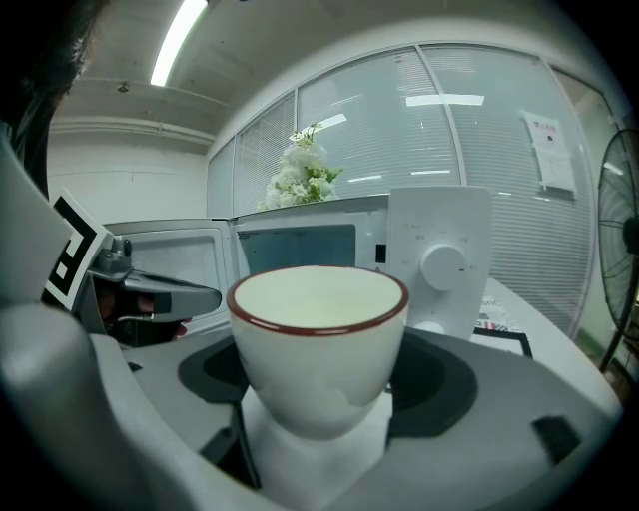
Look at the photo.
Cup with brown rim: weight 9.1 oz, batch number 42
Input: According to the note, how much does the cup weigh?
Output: The cup weighs 9.1 oz.
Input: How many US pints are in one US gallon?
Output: There are 8 US pints in one US gallon.
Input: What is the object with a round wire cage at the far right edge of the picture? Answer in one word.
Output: Fan
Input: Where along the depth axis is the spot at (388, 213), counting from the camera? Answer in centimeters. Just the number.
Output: 13.5
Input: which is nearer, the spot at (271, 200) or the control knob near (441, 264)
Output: control knob near (441, 264)
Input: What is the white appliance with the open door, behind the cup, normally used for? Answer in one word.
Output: Heating
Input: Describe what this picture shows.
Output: A white cup with a reddish-brown rim sits in front of an open white microwave, with white flowers and windows with blinds behind it.
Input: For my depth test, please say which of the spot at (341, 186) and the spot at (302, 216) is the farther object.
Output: spot at (341, 186)
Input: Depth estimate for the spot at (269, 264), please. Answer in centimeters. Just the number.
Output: 42.6
